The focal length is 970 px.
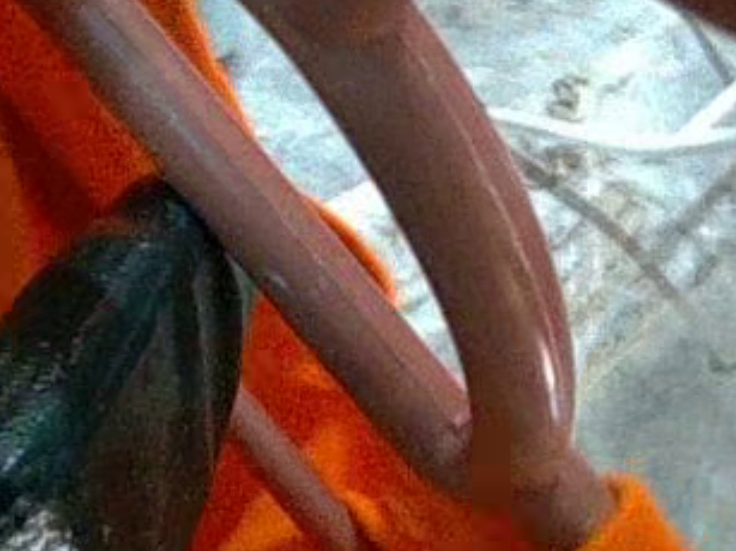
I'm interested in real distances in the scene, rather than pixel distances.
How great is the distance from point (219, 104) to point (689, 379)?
0.974 metres

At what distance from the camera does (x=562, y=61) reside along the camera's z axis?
1.120 meters

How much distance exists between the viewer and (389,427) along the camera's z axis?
4.41 inches

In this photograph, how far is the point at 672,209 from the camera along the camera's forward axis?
3.566 ft

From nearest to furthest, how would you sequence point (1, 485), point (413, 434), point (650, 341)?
point (1, 485)
point (413, 434)
point (650, 341)

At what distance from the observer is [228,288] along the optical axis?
0.093 m

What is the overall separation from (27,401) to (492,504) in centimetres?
4.8

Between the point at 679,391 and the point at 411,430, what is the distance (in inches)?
37.02

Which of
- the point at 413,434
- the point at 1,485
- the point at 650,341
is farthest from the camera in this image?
the point at 650,341

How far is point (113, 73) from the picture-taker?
0.096 metres

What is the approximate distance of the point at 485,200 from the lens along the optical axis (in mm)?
79

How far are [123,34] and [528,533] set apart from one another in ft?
0.200

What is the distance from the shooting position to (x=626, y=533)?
9.7 cm

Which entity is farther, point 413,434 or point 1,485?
point 413,434

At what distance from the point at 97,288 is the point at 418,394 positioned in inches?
1.60

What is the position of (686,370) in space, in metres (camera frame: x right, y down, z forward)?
(0.333, 0.099, 1.004)

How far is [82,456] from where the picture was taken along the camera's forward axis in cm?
6.7

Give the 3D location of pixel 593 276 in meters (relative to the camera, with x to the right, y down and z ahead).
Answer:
(0.236, 0.001, 1.012)

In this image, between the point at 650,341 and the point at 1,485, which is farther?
the point at 650,341

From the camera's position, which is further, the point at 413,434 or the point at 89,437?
the point at 413,434

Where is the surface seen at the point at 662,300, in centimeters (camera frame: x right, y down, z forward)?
(31.6, 2.8, 102.9)

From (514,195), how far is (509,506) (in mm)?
30

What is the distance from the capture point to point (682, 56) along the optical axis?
120.5 centimetres
